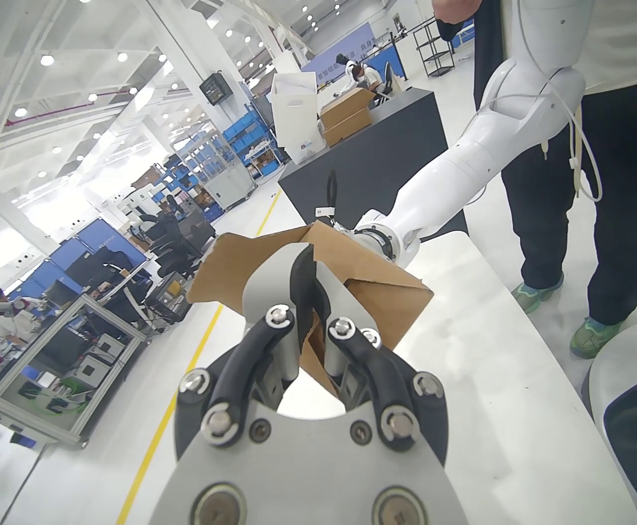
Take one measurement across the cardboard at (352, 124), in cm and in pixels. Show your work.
True size ≈ 21.6 cm
Edge pixels: (325, 140), (370, 114)
Size in pixels = √((370 - 325)² + (140 - 114)²) = 52 px
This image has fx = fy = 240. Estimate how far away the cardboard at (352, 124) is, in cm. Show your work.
Distance from the camera = focal length · true size / size in pixels = 240 · 21.6 / 52 = 99.7 cm
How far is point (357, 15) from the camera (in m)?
5.800
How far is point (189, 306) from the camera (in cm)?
290.7
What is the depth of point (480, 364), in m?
0.373
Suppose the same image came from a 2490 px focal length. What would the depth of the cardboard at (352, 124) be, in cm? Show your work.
Distance from the camera = focal length · true size / size in pixels = 2490 · 21.6 / 52 = 1034.3 cm
